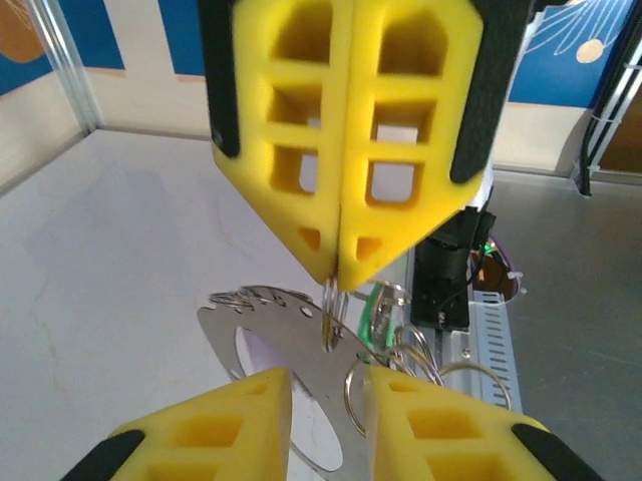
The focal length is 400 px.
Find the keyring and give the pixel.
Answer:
(330,299)

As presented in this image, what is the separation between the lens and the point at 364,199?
0.07m

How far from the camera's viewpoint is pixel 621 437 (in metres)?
0.38

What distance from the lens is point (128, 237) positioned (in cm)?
60.7

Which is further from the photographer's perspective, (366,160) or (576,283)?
(576,283)

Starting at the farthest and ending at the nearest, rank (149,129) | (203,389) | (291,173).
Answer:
1. (149,129)
2. (203,389)
3. (291,173)

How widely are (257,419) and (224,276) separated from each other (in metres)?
0.49

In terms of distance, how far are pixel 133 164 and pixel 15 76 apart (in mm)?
258

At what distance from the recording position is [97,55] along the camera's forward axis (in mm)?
800

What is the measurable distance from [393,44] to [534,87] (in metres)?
0.71

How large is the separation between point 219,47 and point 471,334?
474mm

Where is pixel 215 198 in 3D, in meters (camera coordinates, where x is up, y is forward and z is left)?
(0.071, 0.681, 0.184)

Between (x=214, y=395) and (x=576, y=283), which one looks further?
(x=576, y=283)

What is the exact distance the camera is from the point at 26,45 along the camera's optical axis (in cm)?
73.6

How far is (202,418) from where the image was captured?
0.07m

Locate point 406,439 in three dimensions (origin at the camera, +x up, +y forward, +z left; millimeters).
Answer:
(-31, 61, -13)

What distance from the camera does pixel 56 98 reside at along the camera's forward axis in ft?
2.68

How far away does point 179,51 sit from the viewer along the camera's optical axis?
75.6 cm
